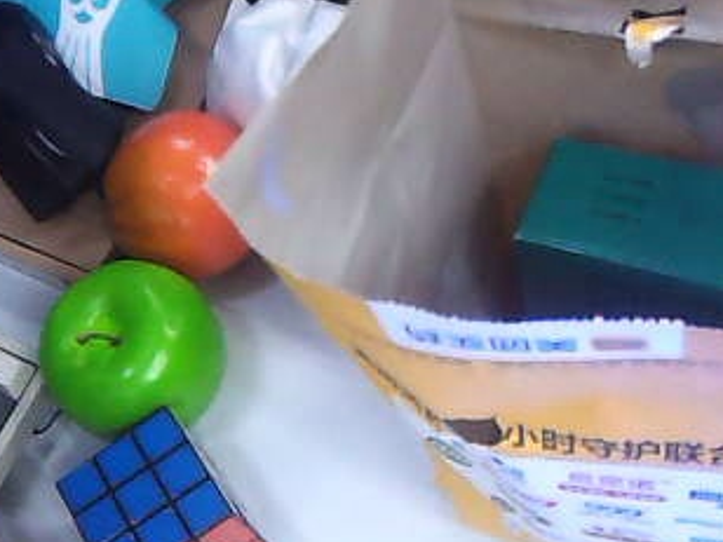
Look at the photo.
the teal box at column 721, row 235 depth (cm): 32
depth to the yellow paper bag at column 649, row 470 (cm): 25
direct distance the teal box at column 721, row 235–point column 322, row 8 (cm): 25
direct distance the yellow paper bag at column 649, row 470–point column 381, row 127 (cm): 11
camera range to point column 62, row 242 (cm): 53
